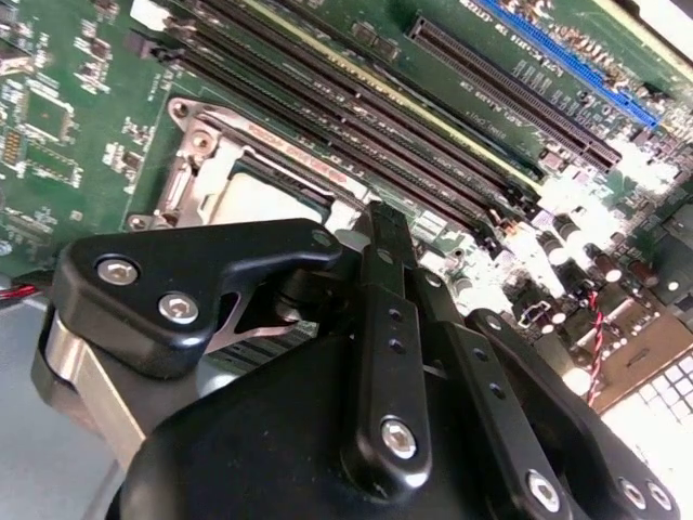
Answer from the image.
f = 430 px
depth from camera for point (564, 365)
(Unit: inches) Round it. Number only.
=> 7
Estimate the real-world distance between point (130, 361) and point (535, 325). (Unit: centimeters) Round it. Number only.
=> 19
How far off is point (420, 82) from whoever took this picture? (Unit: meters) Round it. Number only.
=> 0.15
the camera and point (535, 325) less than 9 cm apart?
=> no
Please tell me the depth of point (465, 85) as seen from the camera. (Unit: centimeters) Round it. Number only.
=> 15
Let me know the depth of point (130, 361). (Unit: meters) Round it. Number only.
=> 0.07
